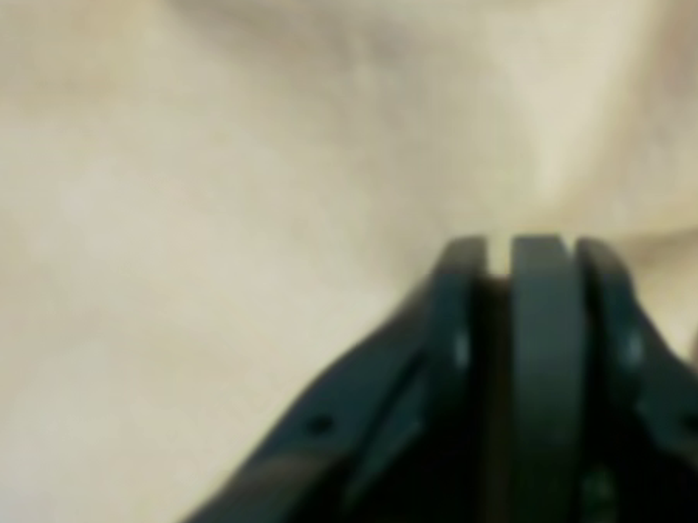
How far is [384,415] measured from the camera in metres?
0.081

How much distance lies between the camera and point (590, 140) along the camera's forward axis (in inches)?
5.02

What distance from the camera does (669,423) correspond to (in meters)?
0.077

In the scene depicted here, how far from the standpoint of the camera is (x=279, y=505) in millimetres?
70

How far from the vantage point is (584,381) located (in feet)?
0.284

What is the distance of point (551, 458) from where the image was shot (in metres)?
0.087

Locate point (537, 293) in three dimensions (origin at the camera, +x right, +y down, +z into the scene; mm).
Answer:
(21, 3, 91)

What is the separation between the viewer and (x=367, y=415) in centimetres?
8.0

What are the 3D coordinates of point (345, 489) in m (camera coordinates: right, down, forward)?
(0.000, 0.021, 0.076)

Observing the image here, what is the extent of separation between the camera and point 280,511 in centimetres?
7.0

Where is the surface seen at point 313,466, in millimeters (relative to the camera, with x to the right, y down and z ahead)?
(-3, 18, 74)

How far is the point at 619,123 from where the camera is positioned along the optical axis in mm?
128
